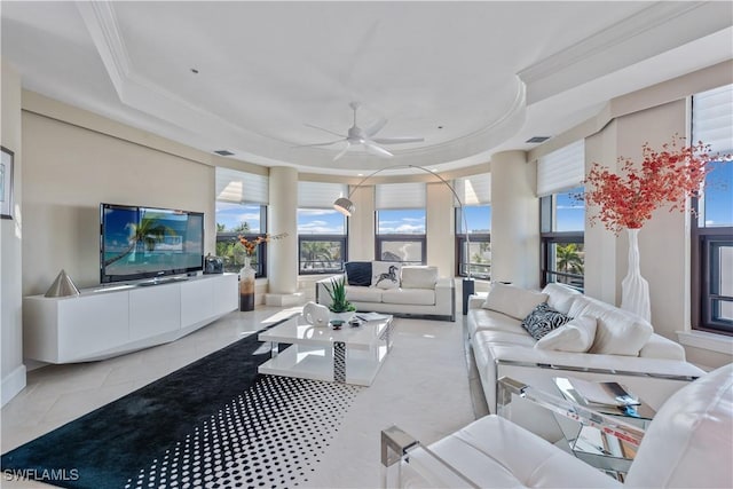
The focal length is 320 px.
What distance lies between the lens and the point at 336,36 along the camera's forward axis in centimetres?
246

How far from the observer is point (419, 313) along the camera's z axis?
4844 millimetres

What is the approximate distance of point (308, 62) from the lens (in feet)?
9.28

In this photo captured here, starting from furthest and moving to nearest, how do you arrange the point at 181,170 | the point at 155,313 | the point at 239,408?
1. the point at 181,170
2. the point at 155,313
3. the point at 239,408

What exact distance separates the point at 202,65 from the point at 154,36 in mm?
459

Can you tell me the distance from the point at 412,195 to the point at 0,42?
552 cm

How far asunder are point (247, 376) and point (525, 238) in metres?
4.23

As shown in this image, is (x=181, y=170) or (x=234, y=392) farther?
(x=181, y=170)

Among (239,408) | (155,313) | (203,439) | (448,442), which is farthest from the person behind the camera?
(155,313)

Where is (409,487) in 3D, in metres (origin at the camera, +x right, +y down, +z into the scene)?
(0.15, 0.84, 1.10)

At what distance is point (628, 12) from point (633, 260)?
72.6 inches

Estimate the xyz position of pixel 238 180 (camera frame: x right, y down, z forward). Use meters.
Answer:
(-2.24, -1.13, 5.58)

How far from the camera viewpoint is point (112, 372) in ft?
9.66

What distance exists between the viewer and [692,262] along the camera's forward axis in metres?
2.71

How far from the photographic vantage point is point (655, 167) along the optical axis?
2.29 metres

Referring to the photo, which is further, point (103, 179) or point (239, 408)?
point (103, 179)

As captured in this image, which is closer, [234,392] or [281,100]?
[234,392]

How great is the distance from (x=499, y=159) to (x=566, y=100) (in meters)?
1.99

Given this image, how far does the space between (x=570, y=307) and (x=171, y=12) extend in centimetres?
397

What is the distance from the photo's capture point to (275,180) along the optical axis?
19.3ft

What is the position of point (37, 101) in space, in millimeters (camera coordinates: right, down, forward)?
(-3077, -1338, 2967)

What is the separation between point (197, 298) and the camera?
4.03 m

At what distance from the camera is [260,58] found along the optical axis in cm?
279
